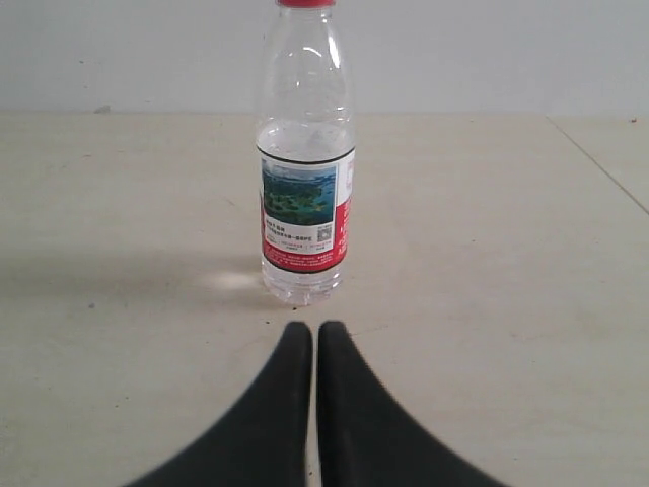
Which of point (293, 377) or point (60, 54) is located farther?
point (60, 54)

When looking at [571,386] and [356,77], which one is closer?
[571,386]

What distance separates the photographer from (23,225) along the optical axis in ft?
1.49

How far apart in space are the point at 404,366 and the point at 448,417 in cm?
4.3

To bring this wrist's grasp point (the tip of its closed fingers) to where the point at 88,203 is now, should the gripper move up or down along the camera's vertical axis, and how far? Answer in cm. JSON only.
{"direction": "up", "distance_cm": 4.9}

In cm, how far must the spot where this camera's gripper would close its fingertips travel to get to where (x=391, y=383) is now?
21.6

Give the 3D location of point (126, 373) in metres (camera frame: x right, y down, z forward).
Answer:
(-0.125, 0.097, 0.322)

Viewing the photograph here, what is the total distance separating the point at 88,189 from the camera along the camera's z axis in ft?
1.66

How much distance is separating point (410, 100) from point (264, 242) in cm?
40.2

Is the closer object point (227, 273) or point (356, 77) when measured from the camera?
point (227, 273)

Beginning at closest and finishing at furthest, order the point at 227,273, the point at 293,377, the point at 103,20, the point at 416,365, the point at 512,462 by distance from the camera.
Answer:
1. the point at 293,377
2. the point at 512,462
3. the point at 416,365
4. the point at 227,273
5. the point at 103,20

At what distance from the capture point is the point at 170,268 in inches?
16.08

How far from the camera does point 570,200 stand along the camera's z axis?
1.673ft

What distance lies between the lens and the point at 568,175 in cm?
55.5

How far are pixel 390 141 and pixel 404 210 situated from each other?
0.16 meters

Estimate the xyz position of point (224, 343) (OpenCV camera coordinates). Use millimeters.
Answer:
(-67, 84, 344)

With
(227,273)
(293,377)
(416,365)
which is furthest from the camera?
(227,273)

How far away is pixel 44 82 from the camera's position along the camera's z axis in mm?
631

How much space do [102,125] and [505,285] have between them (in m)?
0.52

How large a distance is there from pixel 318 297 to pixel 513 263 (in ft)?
0.56

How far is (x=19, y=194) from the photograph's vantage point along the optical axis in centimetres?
49.7

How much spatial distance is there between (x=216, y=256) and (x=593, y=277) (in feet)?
1.02

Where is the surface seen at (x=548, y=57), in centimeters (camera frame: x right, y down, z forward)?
(29.2, -21.3, 65.3)

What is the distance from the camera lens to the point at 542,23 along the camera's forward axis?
2.054 feet

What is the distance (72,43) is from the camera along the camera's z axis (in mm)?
604

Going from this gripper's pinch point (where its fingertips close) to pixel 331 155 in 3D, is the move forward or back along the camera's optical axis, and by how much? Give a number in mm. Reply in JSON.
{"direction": "forward", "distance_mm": 187}

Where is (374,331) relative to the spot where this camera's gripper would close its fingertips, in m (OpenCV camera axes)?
(0.037, 0.046, 0.235)
